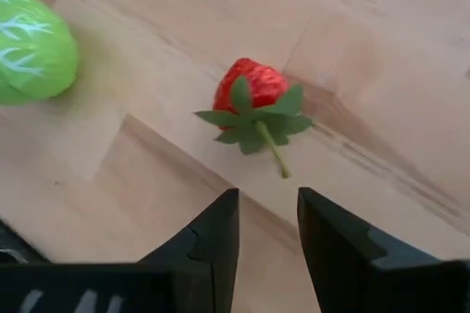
Operator: Would turning the camera right swing it toward or away from the cabbage located at (x=6, y=45)?
Robot: Away from.
Operator: If the strawberry located at (x=254, y=91)'s image x-coordinate (increasing rightward) were mistakenly reported using the cabbage located at (x=6, y=45)'s, would the value be too large or too small?
Robot: Too small.
